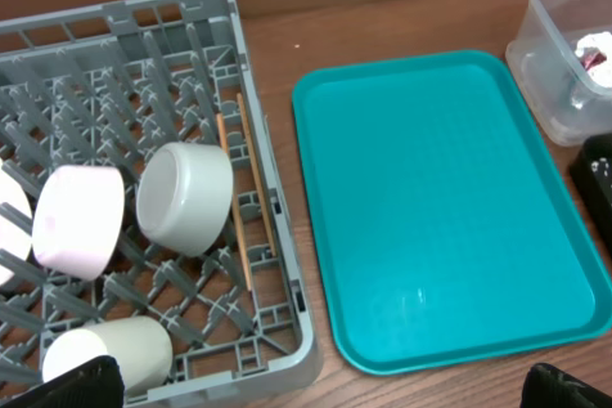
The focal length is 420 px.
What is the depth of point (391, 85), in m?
0.588
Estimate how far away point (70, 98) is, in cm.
53.2
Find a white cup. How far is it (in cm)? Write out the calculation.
Pixel: (187, 180)
Edges: (171, 248), (197, 145)
Span in pixels = √((197 - 171)² + (248 - 145)²) = 106 px
Physical span ≈ 10.2 cm
Depth = focal length · physical span / span in pixels = 420 · 10.2 / 106 = 40.4 cm
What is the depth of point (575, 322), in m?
0.439
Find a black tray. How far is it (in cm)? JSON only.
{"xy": [610, 146], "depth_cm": 51.1}
